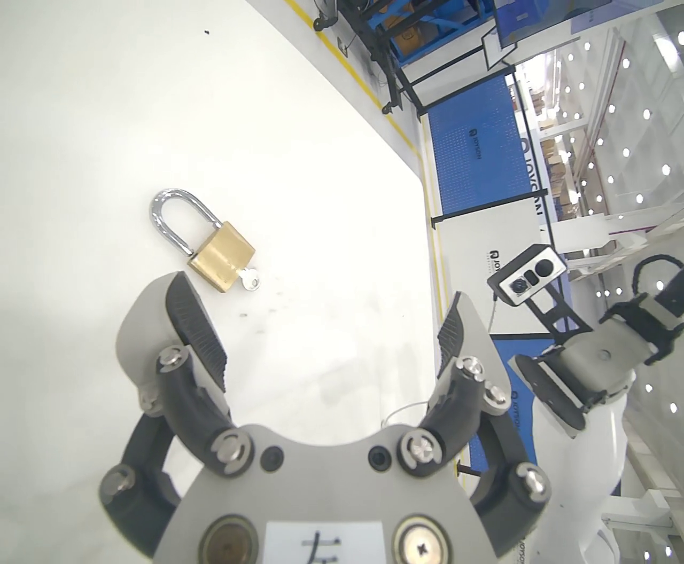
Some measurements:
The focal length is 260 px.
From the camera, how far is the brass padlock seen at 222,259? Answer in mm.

about 194 mm

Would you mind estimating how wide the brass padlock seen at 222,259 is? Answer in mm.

about 39 mm

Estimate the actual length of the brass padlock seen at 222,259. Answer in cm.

about 10.0 cm

